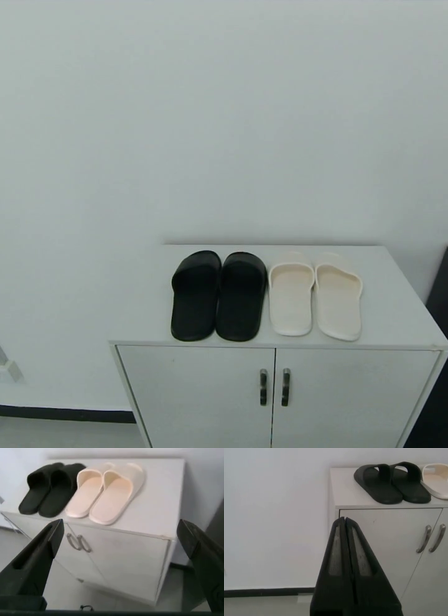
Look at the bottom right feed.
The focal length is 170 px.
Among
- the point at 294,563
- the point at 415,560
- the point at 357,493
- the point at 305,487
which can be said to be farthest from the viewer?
the point at 294,563

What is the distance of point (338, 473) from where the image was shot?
54.3cm

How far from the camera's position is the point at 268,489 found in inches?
24.79

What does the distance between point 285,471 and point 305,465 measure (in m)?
0.08

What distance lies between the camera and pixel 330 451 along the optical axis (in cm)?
58.0

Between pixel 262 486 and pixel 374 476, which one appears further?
pixel 262 486

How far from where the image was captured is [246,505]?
656mm

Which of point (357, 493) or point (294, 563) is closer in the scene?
point (357, 493)

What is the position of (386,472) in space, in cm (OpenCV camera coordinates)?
(13.4, -15.8, 45.8)

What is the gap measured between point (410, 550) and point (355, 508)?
22.2 cm

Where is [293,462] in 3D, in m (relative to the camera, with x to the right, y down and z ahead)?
(-0.146, -0.242, 0.586)

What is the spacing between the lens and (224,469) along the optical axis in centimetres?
57.6

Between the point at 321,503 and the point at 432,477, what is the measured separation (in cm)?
38.6

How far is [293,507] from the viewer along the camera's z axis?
2.234ft

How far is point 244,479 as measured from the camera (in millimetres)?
600

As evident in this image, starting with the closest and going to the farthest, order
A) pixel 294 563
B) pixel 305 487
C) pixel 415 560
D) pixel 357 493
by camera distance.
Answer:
pixel 357 493 < pixel 415 560 < pixel 305 487 < pixel 294 563

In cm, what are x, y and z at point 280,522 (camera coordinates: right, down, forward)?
(-23.4, -3.9, 71.7)

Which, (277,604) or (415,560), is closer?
(415,560)

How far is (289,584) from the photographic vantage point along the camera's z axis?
961 mm

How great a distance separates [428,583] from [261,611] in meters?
0.85

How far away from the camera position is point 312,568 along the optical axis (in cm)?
90.0

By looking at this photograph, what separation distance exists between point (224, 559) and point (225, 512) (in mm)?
278

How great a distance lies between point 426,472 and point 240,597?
1097mm
